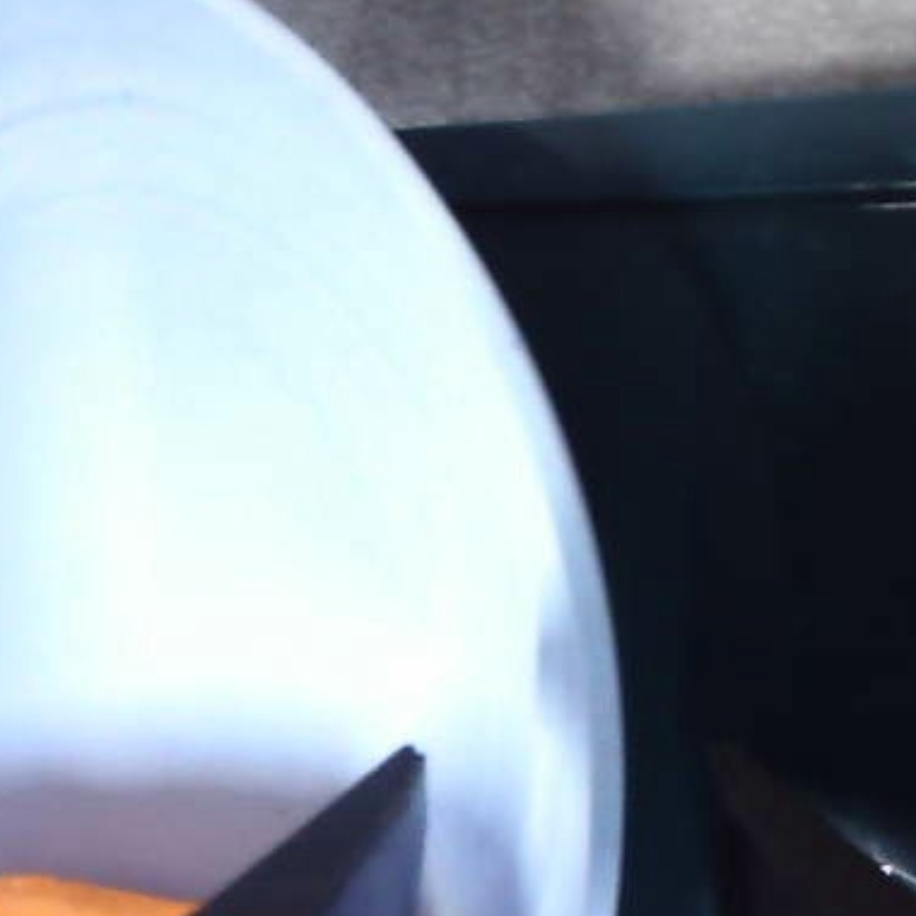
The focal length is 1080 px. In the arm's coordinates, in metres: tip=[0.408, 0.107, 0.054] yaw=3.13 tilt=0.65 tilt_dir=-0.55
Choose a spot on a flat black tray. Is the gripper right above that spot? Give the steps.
Flat black tray: at (905, 425)
Where the gripper would land: (573, 777)
Error right in the image ≈ 0.032 m
Error up in the image ≈ 0.040 m
Image right, in the arm's axes = (cos(yaw), sin(yaw)) = (cos(3.13), sin(3.13)) = (-1.000, 0.012)
Image up, in the arm's axes = (-sin(yaw), cos(yaw)) = (-0.012, -1.000)
Move = error right × image right + error up × image up = 0.032 × (-1.000, 0.012) + 0.040 × (-0.012, -1.000) = (-0.032, -0.040) m
Target = tip + move = (0.408, 0.107) + (-0.032, -0.040) = (0.376, 0.067) m
Length of the move = √((-0.032)² + (-0.040)²) = 0.051 m
Lined up (within 0.02 m)? 0.051 ≥ 0.02, so no
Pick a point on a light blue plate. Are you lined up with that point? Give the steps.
Light blue plate: at (136, 425)
Where the gripper would land: (573, 777)
Error right in the image ≈ -0.086 m
Error up in the image ≈ 0.041 m
Image right, in the arm's axes = (cos(yaw), sin(yaw)) = (cos(3.13), sin(3.13)) = (-1.000, 0.012)
Image up, in the arm's axes = (-sin(yaw), cos(yaw)) = (-0.012, -1.000)
Move = error right × image right + error up × image up = -0.086 × (-1.000, 0.012) + 0.041 × (-0.012, -1.000) = (0.086, -0.042) m
Target = tip + move = (0.408, 0.107) + (0.086, -0.042) = (0.494, 0.065) m
Length of the move = √(0.086² + (-0.042)²) = 0.096 m
Lined up (within 0.02 m)? 0.096 ≥ 0.02, so no
